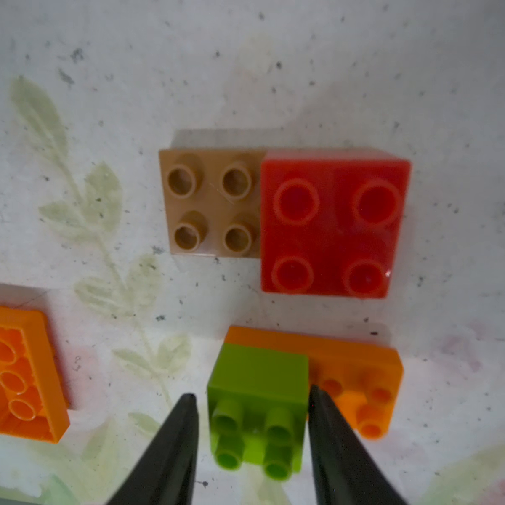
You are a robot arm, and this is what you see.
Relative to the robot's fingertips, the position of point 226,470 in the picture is lower.
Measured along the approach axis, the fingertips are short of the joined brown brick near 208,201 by 2.0 centimetres.
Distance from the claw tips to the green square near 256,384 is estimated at 1.0 centimetres.
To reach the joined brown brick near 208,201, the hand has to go left.
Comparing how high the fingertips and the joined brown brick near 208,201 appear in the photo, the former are lower.
